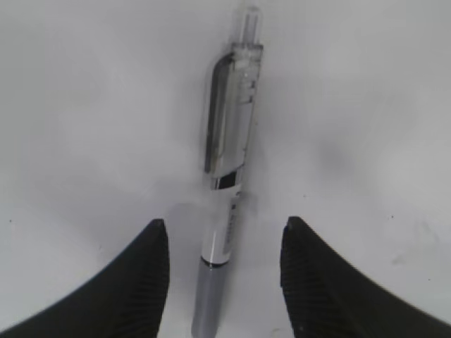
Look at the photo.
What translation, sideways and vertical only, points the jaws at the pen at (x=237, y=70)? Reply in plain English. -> 0.5 centimetres to the right and 5.2 centimetres up, then it's aligned.
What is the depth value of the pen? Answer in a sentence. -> That's 11.5 centimetres.
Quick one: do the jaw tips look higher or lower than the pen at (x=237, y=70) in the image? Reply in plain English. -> In the image, the jaw tips appear lower than the pen at (x=237, y=70).
